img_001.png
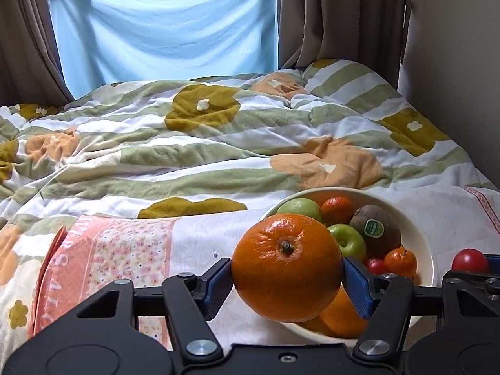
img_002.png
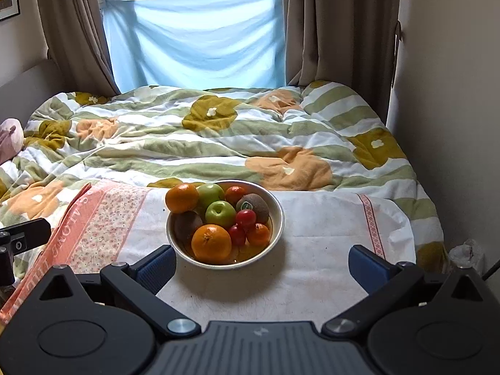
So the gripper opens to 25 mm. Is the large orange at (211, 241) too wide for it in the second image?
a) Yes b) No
a) Yes
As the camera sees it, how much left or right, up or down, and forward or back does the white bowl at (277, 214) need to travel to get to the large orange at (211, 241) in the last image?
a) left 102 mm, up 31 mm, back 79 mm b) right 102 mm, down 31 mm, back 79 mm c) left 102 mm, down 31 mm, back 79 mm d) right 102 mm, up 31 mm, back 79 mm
c) left 102 mm, down 31 mm, back 79 mm
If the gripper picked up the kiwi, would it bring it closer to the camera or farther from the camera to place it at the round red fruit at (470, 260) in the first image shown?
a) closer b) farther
a) closer
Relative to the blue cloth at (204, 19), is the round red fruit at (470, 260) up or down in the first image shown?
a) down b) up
a) down
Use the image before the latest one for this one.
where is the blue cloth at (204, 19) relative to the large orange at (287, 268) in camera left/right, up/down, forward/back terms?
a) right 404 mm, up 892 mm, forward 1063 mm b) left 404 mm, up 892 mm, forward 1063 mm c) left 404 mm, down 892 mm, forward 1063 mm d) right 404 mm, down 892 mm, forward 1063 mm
b) left 404 mm, up 892 mm, forward 1063 mm
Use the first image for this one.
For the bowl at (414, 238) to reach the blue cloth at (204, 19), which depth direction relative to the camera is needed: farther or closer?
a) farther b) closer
a) farther
